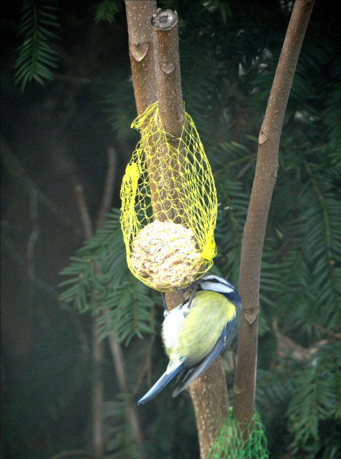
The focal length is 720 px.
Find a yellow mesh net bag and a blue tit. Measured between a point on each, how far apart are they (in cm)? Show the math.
Yellow mesh net bag: pixel (167, 205), depth ≈ 53.0 cm
Blue tit: pixel (198, 332), depth ≈ 57.7 cm
Offset across the image ≈ 10.3 cm
Depth offset = 57.7 − 53.0 = 4.7 cm
Distance = √(offset across the image² + depth offset²) = √(10.3² + 4.7²) = 11.3 cm
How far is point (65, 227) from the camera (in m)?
0.82
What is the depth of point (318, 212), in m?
0.60
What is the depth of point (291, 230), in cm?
63.9
